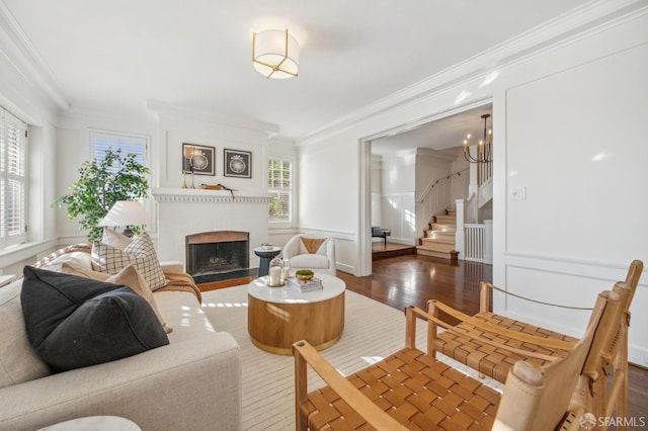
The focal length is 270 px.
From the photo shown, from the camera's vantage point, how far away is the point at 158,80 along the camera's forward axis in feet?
10.7

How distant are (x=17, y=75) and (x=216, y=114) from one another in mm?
2151

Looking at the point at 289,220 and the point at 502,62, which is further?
the point at 289,220

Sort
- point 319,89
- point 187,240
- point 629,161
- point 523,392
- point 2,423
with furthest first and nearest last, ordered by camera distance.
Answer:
point 187,240 > point 319,89 > point 629,161 > point 2,423 > point 523,392

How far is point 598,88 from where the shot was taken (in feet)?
7.01

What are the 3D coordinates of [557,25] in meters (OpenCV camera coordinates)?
(1.88, -1.53, 2.21)

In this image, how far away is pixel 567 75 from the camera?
228cm

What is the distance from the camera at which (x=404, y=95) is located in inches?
138

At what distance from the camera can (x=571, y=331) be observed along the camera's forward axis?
2287 millimetres

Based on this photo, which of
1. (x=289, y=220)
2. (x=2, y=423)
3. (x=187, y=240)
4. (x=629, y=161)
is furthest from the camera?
(x=289, y=220)

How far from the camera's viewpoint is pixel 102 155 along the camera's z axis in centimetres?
432

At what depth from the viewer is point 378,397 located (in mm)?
1072

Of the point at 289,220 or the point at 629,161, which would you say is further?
the point at 289,220

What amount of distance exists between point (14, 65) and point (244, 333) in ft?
11.2

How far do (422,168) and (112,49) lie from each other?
21.6 ft

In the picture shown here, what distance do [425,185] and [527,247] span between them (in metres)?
5.02

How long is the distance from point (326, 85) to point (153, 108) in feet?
8.47

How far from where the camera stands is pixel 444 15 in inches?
84.7

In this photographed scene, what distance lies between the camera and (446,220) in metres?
7.20

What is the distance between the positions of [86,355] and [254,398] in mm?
1078

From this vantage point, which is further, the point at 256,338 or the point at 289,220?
the point at 289,220

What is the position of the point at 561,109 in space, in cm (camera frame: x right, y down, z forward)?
(201, -90, 232)

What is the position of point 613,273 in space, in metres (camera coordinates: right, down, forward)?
(2.20, 0.44, 2.08)
